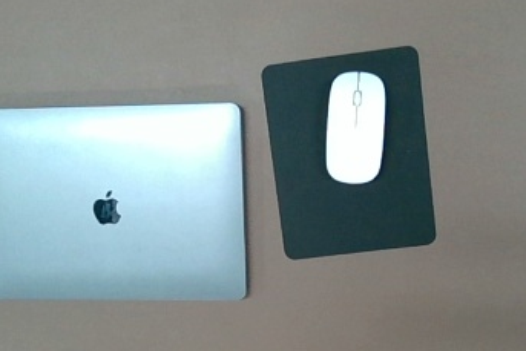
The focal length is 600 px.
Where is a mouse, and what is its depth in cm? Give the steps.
Pixel: (355, 126)
Opposite edges: (352, 184), (358, 73)
Apparent span = sqrt((358 - 352)**2 + (184 - 73)**2) = 111 px
Actual span ~ 11.3 cm
Distance from the camera = focal length * actual span / apparent span = 600 * 11.3 / 111 = 61.1 cm
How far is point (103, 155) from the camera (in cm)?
63.5
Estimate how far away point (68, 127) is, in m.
0.634
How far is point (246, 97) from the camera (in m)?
0.626
